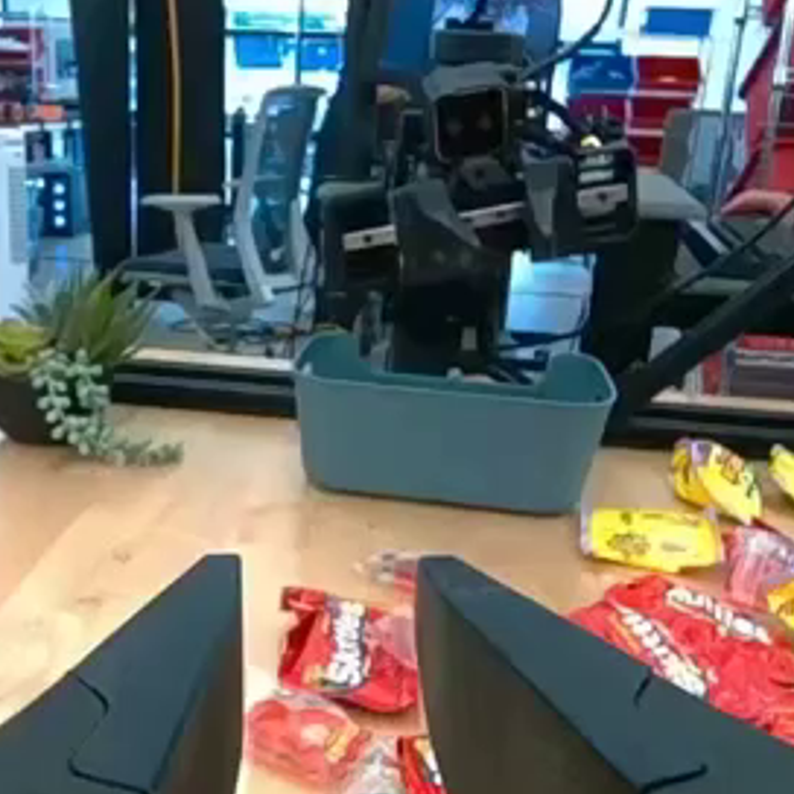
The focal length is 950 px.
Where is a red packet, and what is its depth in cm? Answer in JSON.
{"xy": [348, 652], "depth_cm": 41.9}
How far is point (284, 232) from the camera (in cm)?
341.7
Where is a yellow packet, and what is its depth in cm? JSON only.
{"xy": [710, 474], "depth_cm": 62.8}
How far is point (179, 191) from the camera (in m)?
3.295
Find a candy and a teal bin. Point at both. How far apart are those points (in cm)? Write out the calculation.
Candy: pixel (667, 541), depth: about 55.2 cm
Teal bin: pixel (445, 439), depth: about 59.1 cm
Gap across the image: about 13.7 cm
Depth gap = 59.1 - 55.2 = 3.9 cm
Distance = sqrt(gap across the image^2 + depth gap^2) = sqrt(13.7^2 + 3.9^2) = 14.2 cm
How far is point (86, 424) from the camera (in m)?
0.652
